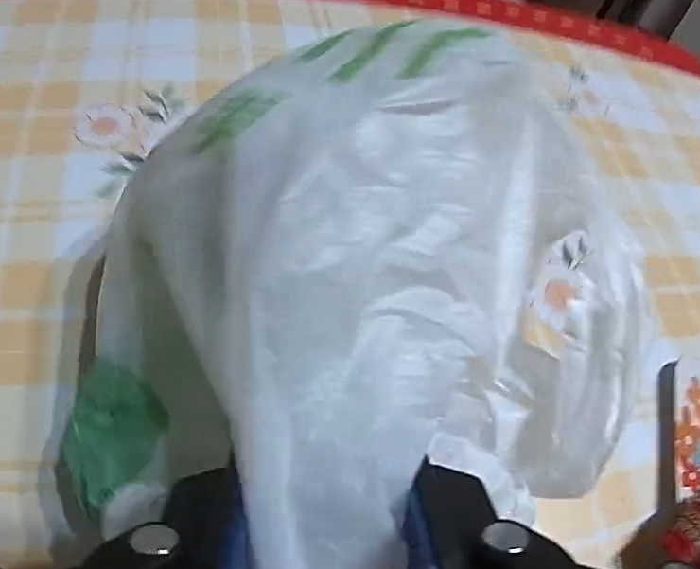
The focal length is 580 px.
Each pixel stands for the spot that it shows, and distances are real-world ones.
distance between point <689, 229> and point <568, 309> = 24.1 centimeters.
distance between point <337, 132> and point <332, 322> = 3.6 centimeters.
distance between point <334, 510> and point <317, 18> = 30.2 centimeters.
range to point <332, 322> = 9.7 centimeters.
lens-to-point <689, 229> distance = 30.6 centimeters.
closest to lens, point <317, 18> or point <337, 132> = Point <337, 132>.
